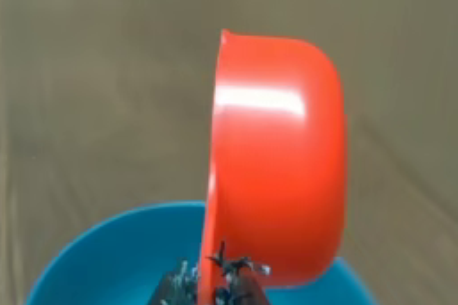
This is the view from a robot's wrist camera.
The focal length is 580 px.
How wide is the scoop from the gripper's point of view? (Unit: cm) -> 3.0 cm.
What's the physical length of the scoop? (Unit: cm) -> 5.7 cm.
